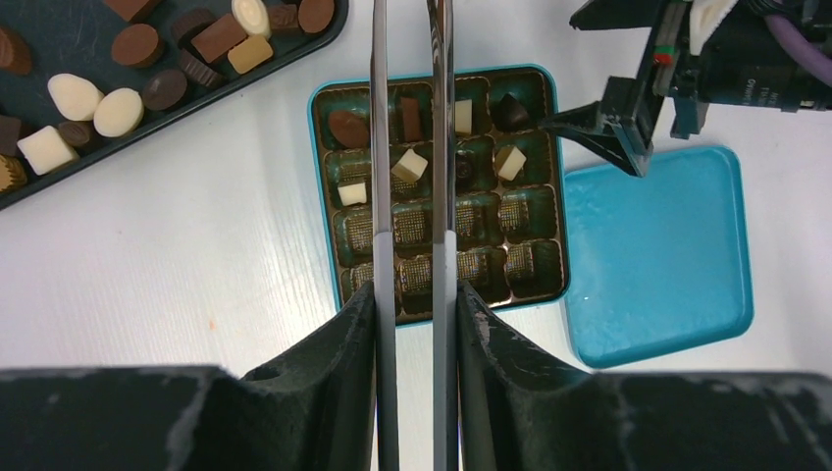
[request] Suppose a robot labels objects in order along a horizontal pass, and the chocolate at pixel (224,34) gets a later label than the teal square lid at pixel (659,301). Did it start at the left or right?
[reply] right
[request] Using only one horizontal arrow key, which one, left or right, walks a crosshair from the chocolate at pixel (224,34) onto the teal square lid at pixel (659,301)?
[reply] right
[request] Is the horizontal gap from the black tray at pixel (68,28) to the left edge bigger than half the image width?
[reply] no
